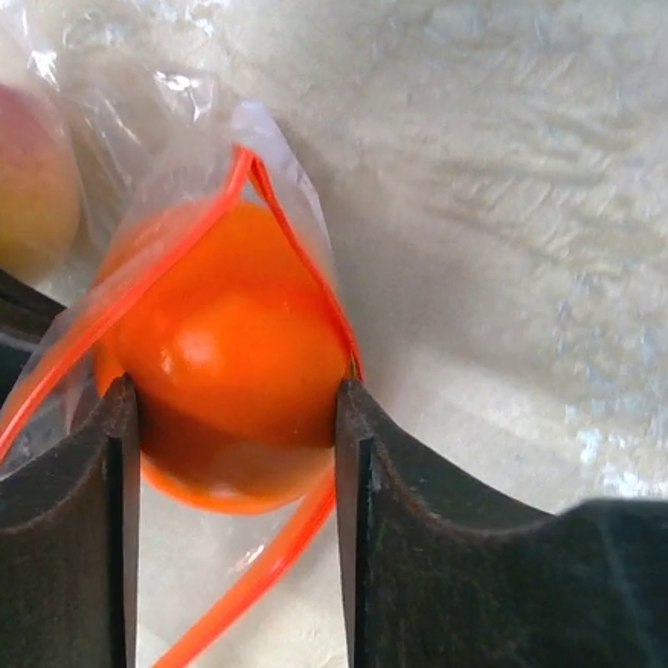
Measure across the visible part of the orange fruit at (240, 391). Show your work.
Real span: about 6.1 cm
Opposite edges: (162, 276), (306, 488)
Span in the image = sqrt((306 - 162)^2 + (488 - 276)^2) = 256 px
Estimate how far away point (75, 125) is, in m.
0.222
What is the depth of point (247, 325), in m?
0.128
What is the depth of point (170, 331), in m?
0.128
